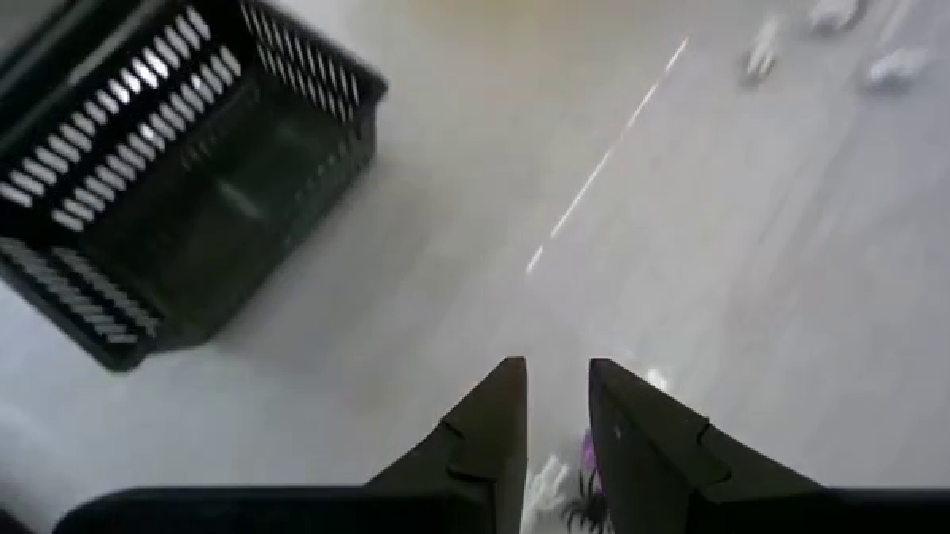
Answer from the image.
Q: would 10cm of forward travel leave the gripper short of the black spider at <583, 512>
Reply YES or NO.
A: NO
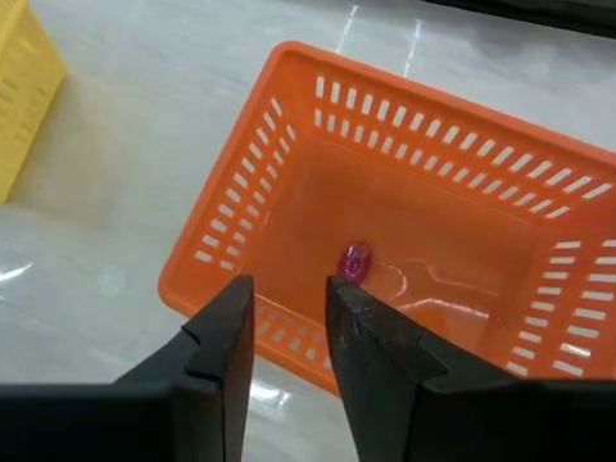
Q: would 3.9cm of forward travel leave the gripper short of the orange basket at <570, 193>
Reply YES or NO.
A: YES
